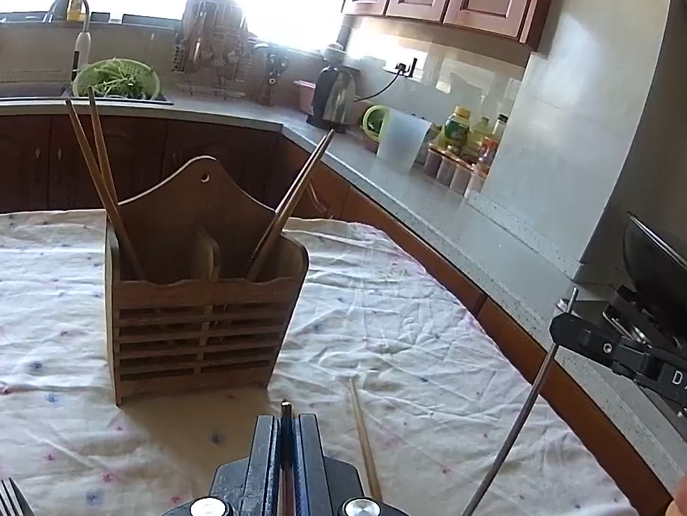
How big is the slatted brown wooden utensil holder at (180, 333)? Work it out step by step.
Physical size: about 18.9 cm
Opposite edges: (189, 161), (218, 388)
Apparent size = sqrt((218 - 189)^2 + (388 - 161)^2) = 229 px
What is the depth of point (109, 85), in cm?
121.4
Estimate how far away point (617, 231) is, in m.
0.72
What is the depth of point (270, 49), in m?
1.45
